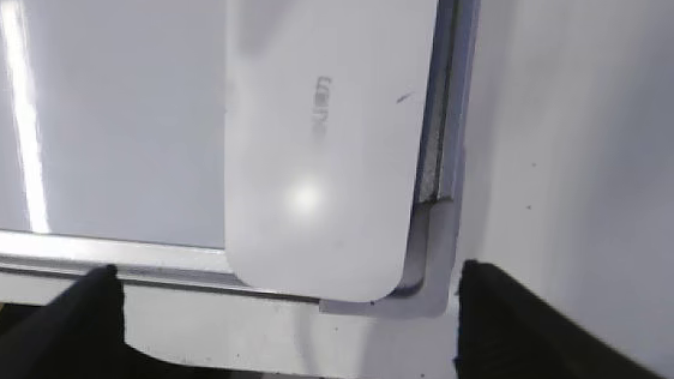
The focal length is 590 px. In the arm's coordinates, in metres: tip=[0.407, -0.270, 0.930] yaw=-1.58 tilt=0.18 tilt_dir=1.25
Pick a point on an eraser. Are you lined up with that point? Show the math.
Eraser: at (328, 91)
Spot straight below the gripper: (319, 181)
Gap right in the picture ≈ 0.002 m
Gap up in the picture ≈ 0.029 m
Picture right, in the arm's axes = (cos(yaw), sin(yaw)) = (cos(-1.58), sin(-1.58)) = (-0.009, -1.000)
Picture up, in the arm's axes = (-sin(yaw), cos(yaw)) = (1.000, -0.009)
Move = gap right × picture right + gap up × picture up = 0.002 × (-0.009, -1.000) + 0.029 × (1.000, -0.009) = (0.029, -0.002) m
New position = tip + move = (0.407, -0.270) + (0.029, -0.002) = (0.436, -0.272) m
Length of the move = √(0.029² + (-0.002)²) = 0.029 m
Lined up (within 0.02 m)? 0.029 ≥ 0.02, so no
